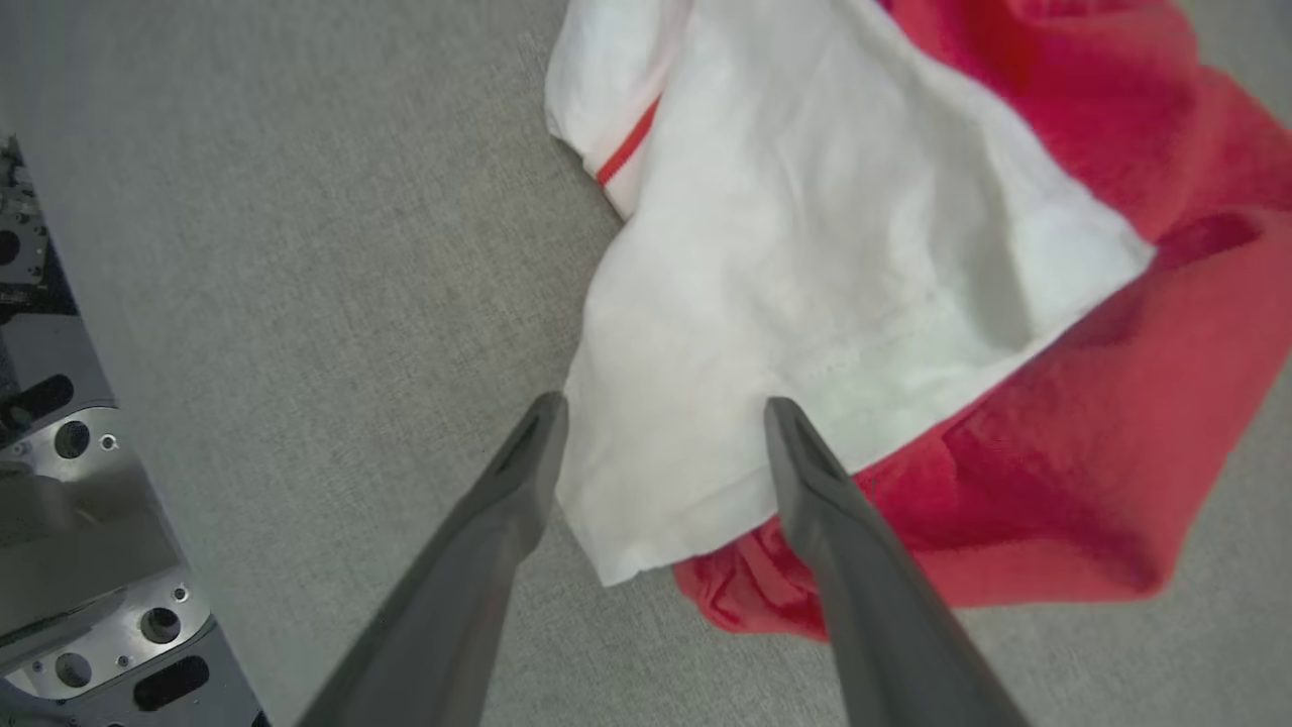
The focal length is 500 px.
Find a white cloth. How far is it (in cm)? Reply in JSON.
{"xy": [863, 248], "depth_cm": 9.3}
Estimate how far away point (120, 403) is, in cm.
15.3
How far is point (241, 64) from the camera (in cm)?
14.8
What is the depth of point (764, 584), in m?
0.11
